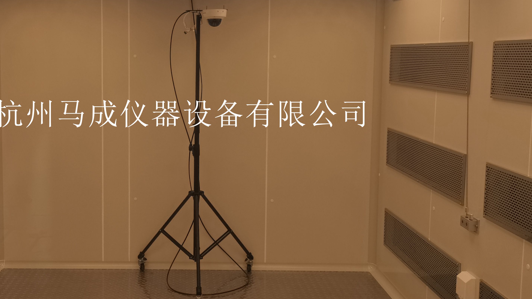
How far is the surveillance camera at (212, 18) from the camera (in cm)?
420.3
